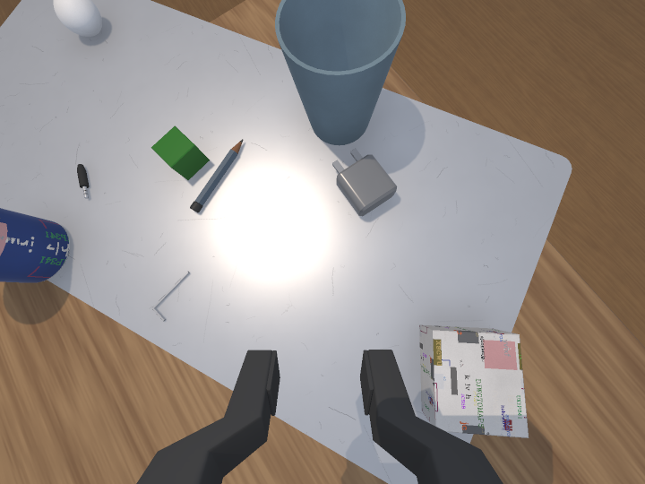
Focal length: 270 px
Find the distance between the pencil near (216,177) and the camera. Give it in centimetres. 28.2
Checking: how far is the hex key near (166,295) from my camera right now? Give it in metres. 0.268
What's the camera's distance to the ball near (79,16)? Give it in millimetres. 307
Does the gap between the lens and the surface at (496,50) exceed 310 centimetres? No.
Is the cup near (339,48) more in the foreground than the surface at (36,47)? Yes.
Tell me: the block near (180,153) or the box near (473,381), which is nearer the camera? box
